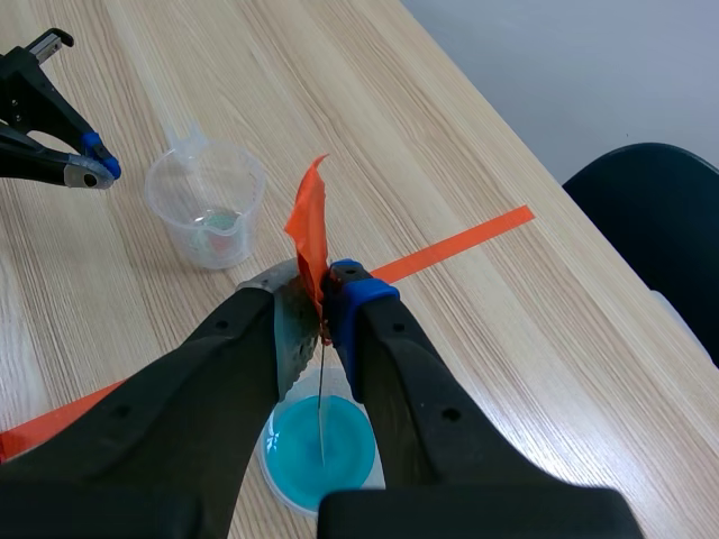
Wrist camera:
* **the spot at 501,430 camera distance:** 15.4 in
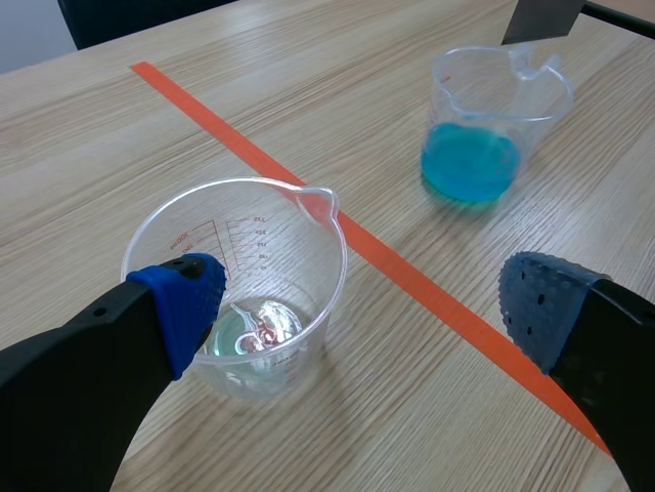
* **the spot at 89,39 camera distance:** 17.9 in
